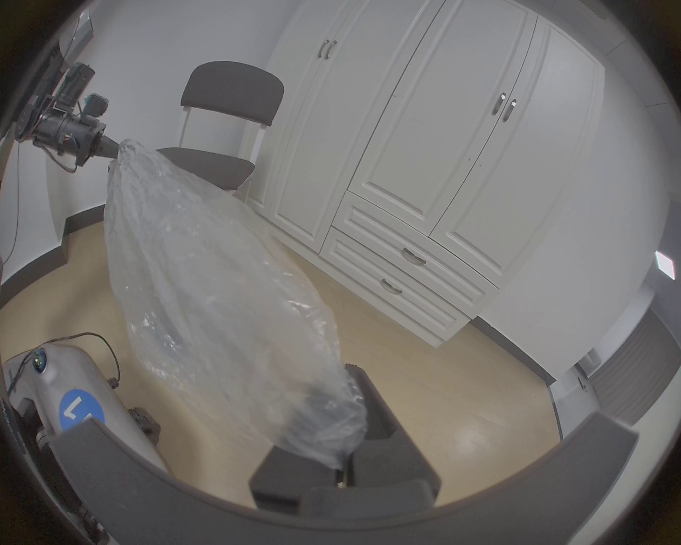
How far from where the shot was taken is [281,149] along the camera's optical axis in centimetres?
82.1

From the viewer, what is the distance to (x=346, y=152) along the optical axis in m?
0.703

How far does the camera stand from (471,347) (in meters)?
1.019

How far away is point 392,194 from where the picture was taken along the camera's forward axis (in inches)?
27.44

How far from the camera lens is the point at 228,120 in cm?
87.6

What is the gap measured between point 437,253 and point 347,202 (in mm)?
440

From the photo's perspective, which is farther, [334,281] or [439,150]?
[334,281]

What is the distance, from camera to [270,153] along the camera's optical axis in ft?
2.804

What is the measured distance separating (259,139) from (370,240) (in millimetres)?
632

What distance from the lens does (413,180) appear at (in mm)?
641

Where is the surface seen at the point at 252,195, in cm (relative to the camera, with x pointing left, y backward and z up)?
(54.3, -101.8, 47.5)

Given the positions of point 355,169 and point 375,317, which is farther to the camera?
point 375,317

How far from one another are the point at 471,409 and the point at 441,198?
954 mm

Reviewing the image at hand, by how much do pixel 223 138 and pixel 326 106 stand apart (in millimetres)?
810

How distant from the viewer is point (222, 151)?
0.999m

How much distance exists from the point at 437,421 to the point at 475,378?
464 millimetres

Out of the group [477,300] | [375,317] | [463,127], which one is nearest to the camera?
[463,127]

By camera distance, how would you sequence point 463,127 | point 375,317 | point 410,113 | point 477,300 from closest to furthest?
point 463,127
point 410,113
point 477,300
point 375,317

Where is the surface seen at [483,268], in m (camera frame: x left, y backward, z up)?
(-0.579, -0.632, 0.017)

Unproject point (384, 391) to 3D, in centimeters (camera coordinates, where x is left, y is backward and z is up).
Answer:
(-15.8, -58.9, -42.7)

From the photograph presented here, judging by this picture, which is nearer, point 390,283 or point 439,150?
point 439,150

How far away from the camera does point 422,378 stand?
69.7 centimetres

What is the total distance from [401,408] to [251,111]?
1.212 m
